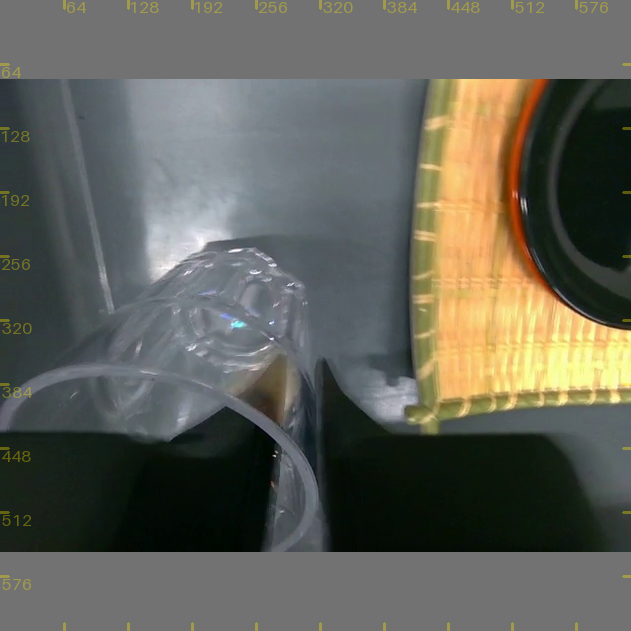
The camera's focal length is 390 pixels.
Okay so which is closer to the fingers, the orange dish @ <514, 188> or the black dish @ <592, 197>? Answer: the orange dish
